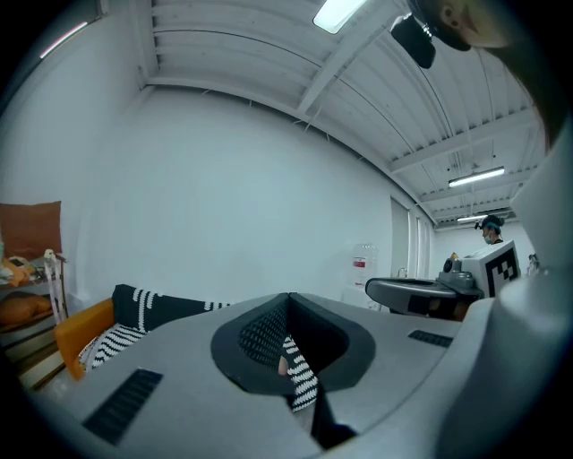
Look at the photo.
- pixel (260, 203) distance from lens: 1.22 meters.
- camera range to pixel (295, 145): 1.47 meters.
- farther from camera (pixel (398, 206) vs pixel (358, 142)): Pixel (398, 206).
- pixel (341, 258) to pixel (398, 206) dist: 2.55 meters.
